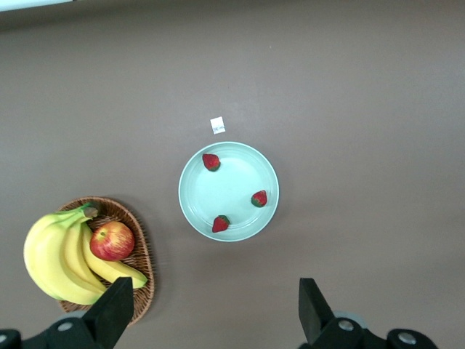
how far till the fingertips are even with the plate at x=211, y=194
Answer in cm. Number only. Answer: 40.9
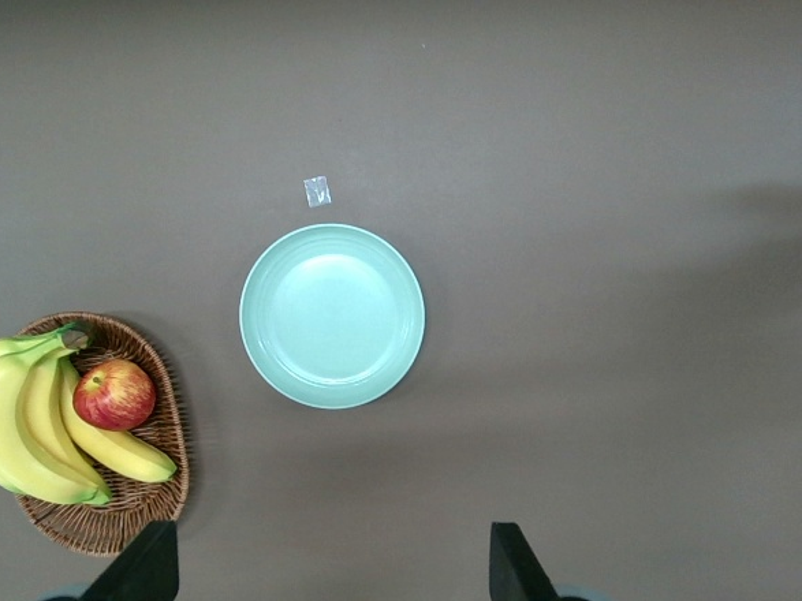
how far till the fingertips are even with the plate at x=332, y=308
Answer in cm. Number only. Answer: 42.2
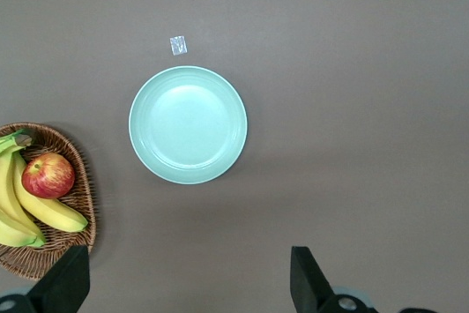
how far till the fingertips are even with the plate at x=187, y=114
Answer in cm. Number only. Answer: 42.6
